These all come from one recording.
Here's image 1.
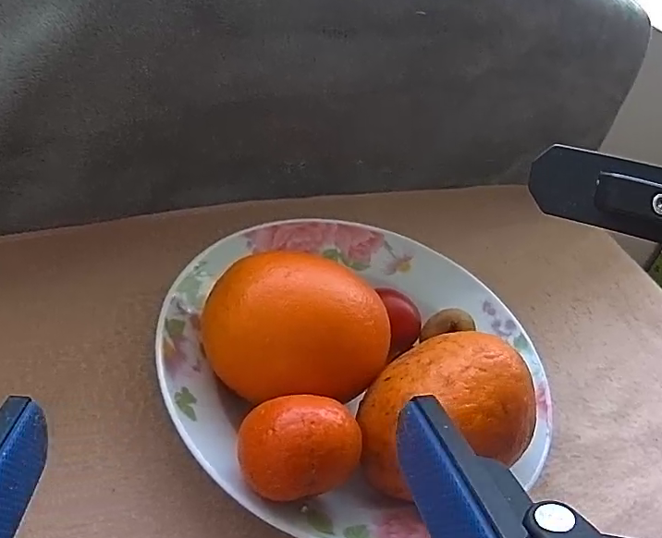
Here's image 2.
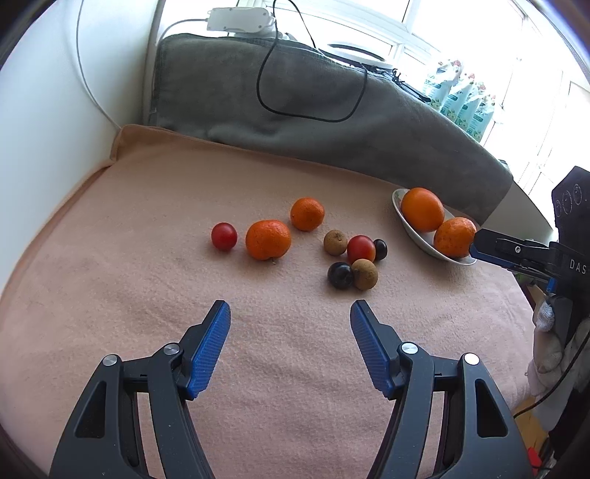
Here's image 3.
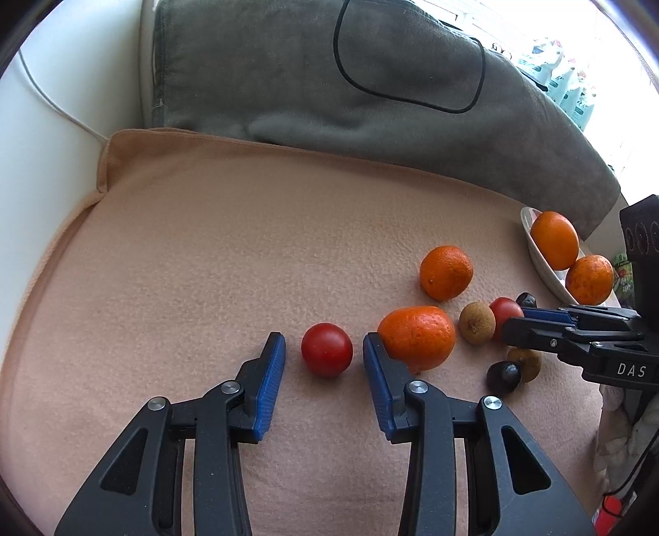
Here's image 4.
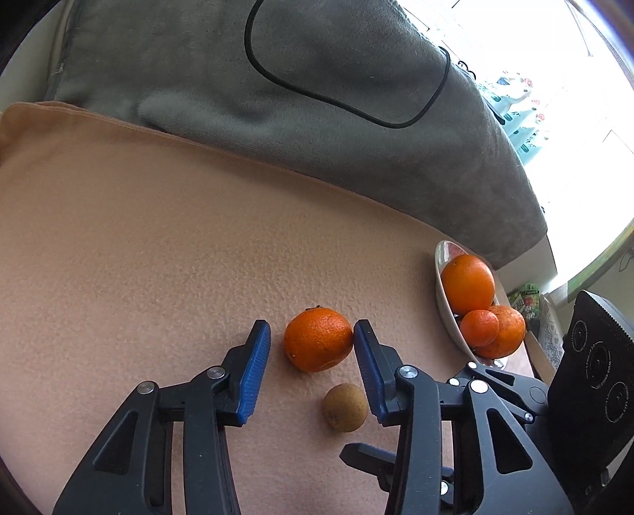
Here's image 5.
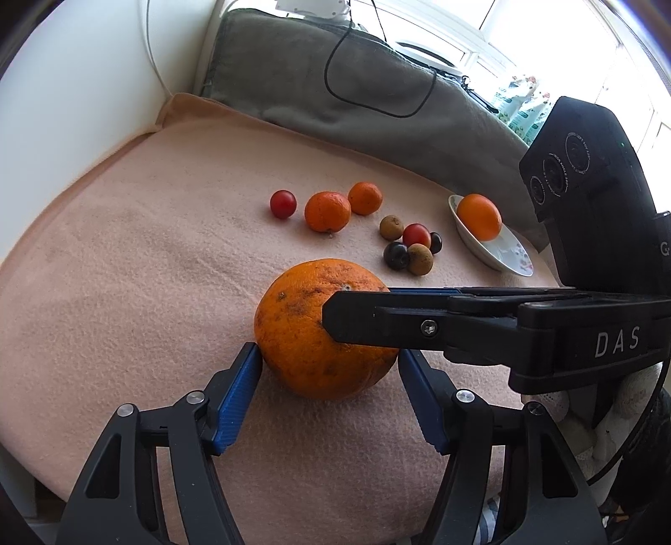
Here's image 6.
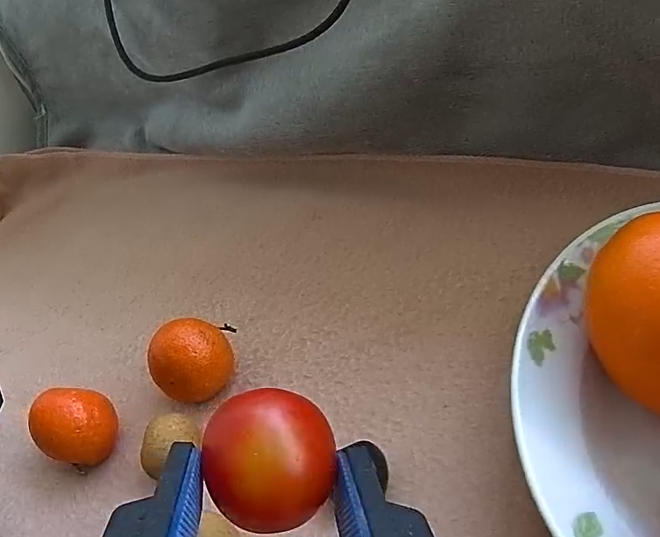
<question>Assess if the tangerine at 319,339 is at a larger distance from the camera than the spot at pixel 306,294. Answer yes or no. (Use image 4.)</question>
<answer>no</answer>
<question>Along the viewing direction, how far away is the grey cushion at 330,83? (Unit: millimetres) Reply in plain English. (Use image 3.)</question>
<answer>Close to 185 mm.</answer>
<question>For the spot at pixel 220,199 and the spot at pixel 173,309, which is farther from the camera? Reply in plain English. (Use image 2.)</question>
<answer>the spot at pixel 220,199</answer>
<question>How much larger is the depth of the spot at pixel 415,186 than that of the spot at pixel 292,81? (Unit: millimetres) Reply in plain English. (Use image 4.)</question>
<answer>About 91 mm further away.</answer>
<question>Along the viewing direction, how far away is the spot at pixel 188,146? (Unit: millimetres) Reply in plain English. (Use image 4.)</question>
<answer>I'd estimate 167 mm.</answer>
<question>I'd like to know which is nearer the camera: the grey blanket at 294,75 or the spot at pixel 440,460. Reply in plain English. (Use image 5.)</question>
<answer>The closer one is the spot at pixel 440,460.</answer>
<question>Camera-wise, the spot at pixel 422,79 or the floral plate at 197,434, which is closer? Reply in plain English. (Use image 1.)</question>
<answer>The floral plate at 197,434, I think.</answer>
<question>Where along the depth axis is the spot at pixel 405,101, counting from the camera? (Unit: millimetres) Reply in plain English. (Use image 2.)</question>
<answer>Roughly 282 mm.</answer>
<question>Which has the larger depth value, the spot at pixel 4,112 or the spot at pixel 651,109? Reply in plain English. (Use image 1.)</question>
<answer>That would be the spot at pixel 651,109.</answer>
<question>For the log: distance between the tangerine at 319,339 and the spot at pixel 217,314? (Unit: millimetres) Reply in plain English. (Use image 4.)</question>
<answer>They're about 54 mm apart.</answer>
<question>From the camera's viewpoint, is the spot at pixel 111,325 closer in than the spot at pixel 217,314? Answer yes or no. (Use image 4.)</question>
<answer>yes</answer>
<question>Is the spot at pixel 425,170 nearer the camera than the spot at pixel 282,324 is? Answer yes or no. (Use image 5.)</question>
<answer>no</answer>
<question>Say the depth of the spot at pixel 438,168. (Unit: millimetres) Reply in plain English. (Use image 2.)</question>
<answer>367 mm, roughly.</answer>
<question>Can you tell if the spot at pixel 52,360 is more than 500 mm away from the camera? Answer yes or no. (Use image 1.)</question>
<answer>no</answer>
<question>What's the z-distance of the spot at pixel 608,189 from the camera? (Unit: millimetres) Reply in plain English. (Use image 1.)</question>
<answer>Depth: 132 mm.</answer>
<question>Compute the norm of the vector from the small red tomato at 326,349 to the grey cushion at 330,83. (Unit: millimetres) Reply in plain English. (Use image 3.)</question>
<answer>Looks like 223 mm.</answer>
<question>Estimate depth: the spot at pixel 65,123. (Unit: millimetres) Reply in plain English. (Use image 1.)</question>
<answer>It's about 215 mm away.</answer>
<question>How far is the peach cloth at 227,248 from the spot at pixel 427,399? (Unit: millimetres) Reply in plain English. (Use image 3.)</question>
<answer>About 138 mm, straight-line.</answer>
